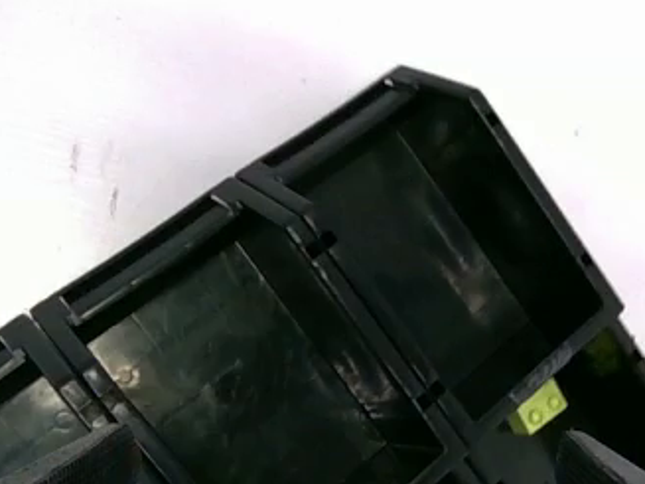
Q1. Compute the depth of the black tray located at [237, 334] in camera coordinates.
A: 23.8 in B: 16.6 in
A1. B

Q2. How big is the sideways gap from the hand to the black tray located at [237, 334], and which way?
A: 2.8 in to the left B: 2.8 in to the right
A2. A

